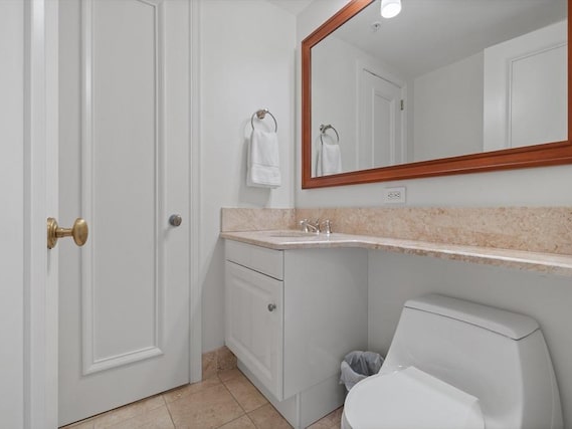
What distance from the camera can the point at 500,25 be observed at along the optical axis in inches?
40.3

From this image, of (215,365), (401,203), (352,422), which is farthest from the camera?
(215,365)

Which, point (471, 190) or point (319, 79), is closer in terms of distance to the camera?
point (471, 190)

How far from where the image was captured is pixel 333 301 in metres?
1.28

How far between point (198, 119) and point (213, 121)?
93mm

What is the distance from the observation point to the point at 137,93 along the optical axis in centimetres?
136

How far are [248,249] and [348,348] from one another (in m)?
0.68

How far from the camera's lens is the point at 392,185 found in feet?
4.40

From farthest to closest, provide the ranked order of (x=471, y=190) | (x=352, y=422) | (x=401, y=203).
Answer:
(x=401, y=203) > (x=471, y=190) > (x=352, y=422)

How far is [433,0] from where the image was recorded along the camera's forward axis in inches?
47.8

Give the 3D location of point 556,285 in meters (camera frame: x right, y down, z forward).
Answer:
(0.86, 0.23, 0.88)

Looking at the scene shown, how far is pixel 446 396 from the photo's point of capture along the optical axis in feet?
2.74

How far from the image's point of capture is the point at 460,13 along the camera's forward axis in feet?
3.72

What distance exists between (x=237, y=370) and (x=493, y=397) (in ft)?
4.12

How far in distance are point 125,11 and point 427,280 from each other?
1.88 meters

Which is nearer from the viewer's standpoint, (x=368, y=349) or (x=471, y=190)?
(x=471, y=190)

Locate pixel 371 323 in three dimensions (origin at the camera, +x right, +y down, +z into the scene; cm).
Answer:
(44, 56, 142)

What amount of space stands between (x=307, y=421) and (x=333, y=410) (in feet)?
0.53

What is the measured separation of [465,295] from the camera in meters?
1.08

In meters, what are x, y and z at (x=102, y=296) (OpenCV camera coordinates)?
(-0.85, 0.38, 1.28)

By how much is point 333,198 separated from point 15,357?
146 cm

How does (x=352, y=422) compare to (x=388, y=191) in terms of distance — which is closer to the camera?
(x=352, y=422)

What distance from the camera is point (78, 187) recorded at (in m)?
1.23
